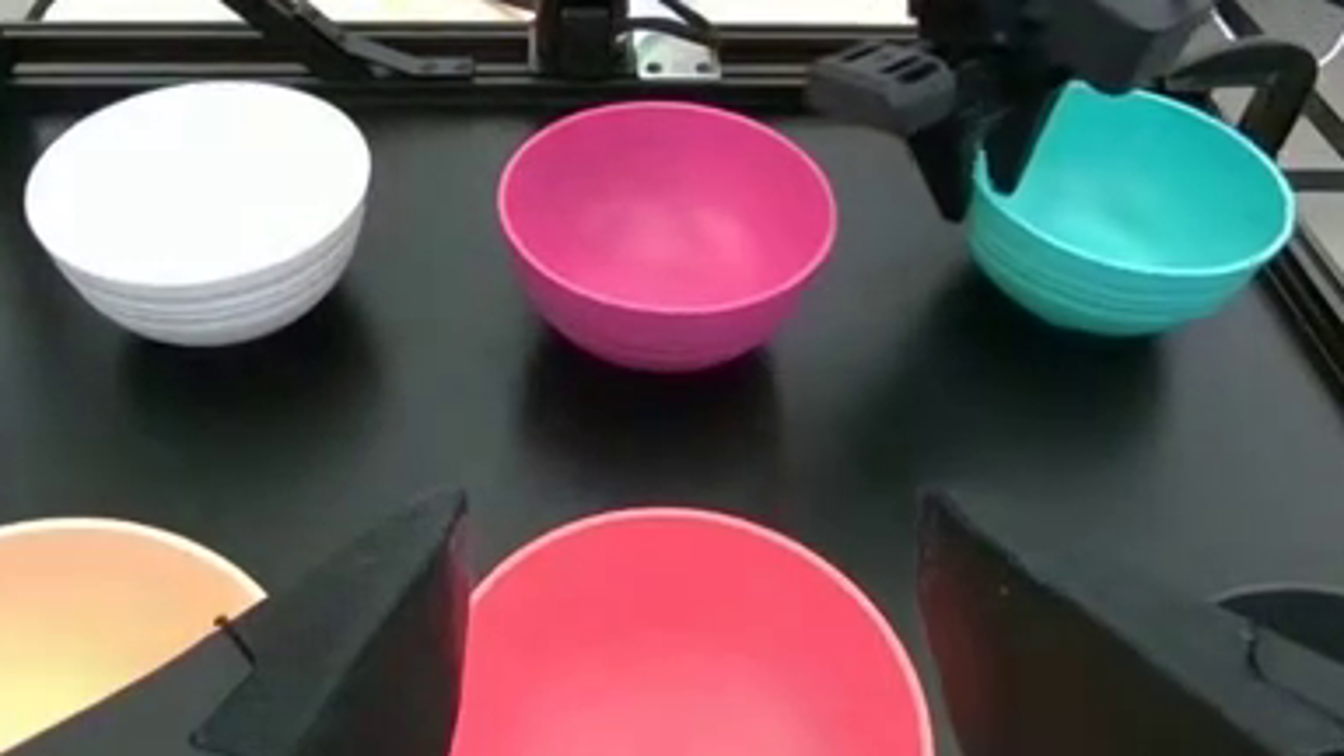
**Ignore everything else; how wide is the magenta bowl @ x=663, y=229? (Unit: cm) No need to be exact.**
It's about 14 cm across.

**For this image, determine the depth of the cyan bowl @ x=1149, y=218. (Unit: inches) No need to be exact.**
Depth: 22 in.

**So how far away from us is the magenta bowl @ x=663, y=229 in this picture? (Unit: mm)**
Around 557 mm.

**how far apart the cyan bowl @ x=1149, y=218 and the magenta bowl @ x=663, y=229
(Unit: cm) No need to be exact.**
Approximately 24 cm.

